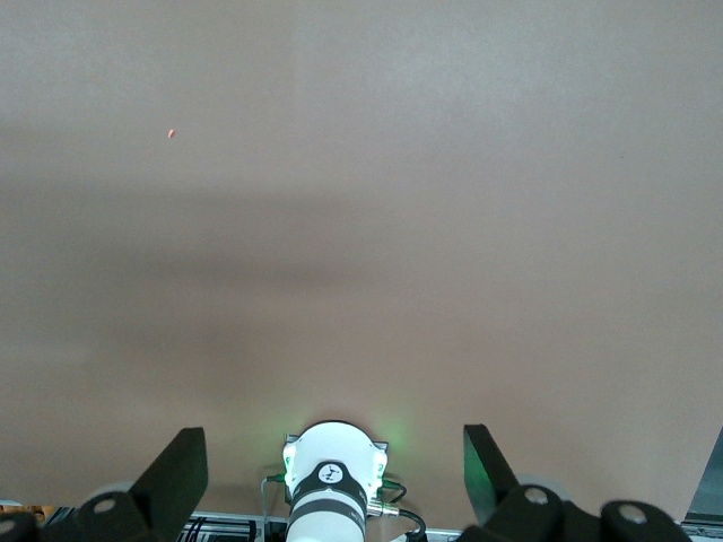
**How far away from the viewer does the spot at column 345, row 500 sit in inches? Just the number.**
25.2

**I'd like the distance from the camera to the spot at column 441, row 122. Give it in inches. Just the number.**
24.3

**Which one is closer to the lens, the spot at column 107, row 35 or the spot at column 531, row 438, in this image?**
spot at column 107, row 35

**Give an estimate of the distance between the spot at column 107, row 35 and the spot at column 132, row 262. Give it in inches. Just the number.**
13.0

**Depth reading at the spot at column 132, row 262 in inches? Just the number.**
27.8

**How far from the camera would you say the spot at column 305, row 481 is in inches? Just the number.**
26.8

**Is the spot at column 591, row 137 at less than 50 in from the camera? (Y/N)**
Y

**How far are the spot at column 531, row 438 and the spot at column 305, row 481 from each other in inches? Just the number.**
16.2

